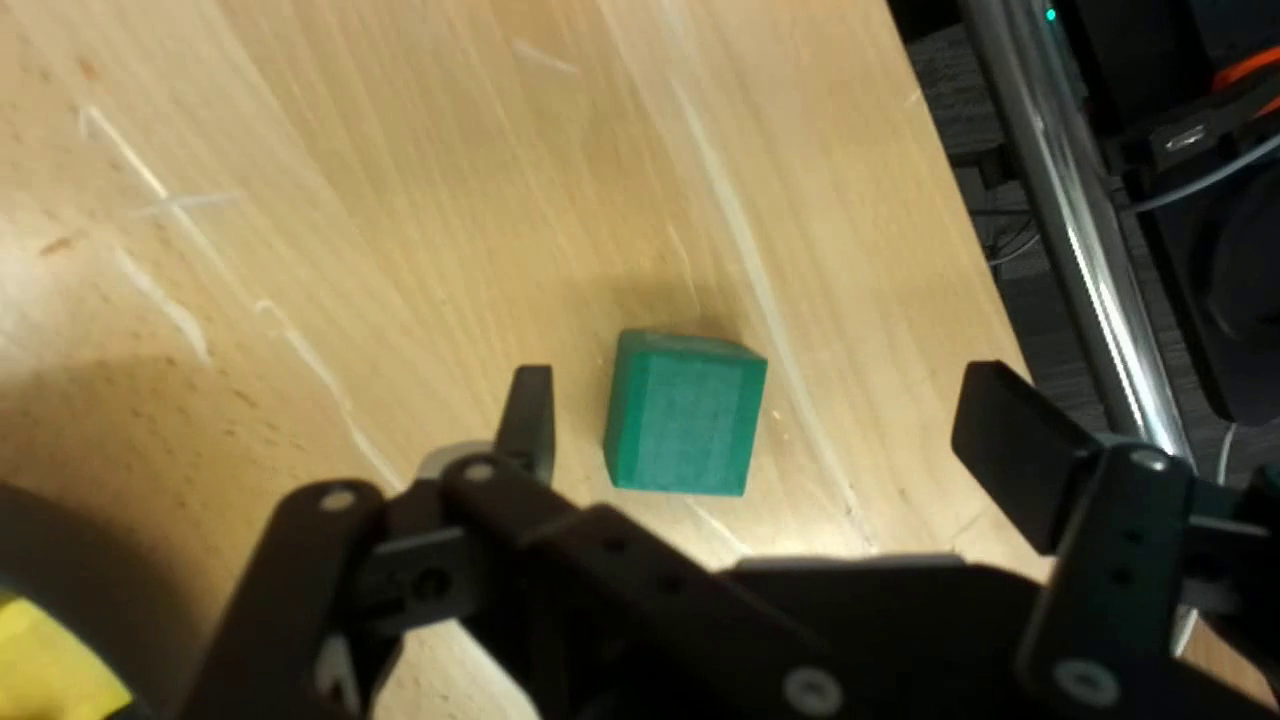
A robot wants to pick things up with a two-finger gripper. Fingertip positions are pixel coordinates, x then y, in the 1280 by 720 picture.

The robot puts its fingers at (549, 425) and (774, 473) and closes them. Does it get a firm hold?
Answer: Yes

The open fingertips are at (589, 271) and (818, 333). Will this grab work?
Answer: No

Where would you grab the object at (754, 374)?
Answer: [[574, 392], [770, 412]]

